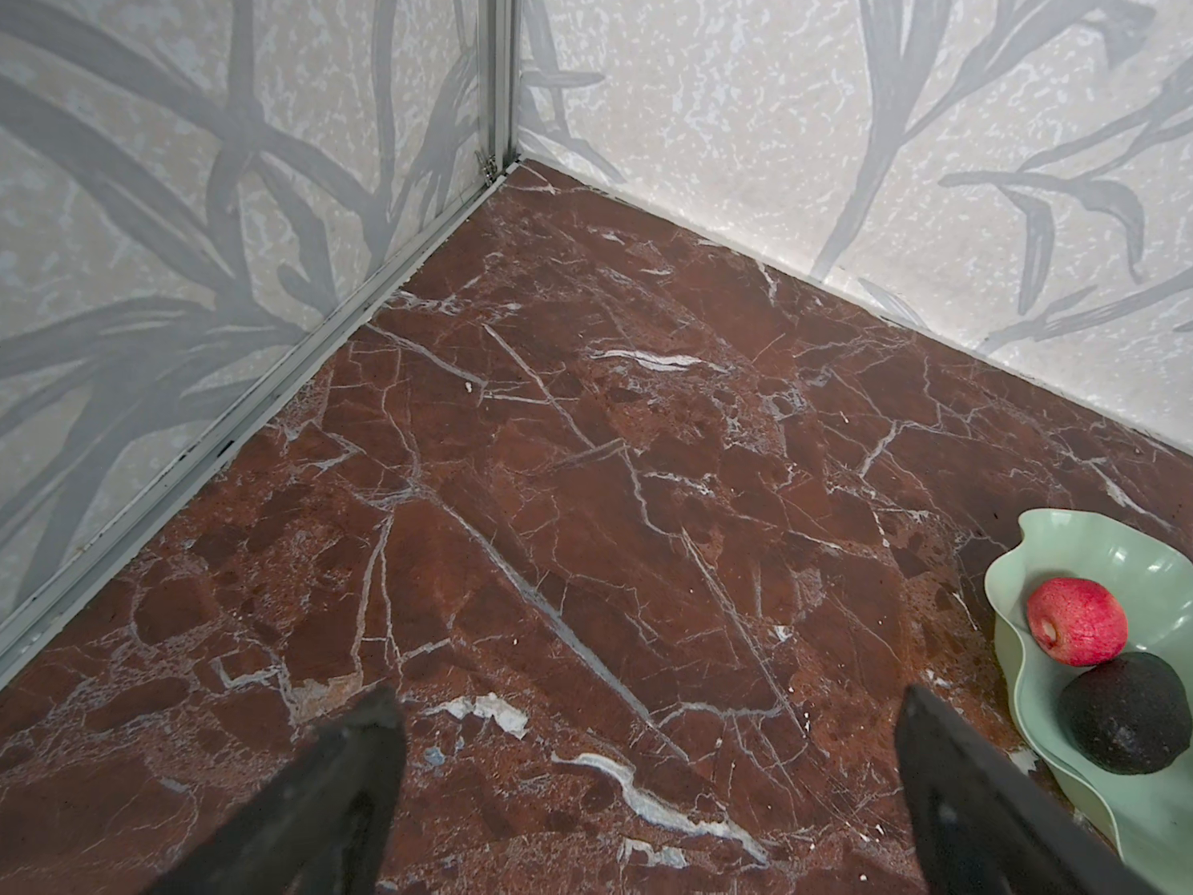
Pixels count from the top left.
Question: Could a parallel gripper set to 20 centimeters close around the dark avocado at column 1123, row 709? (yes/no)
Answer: Yes

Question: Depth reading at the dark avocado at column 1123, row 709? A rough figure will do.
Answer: 33 centimeters

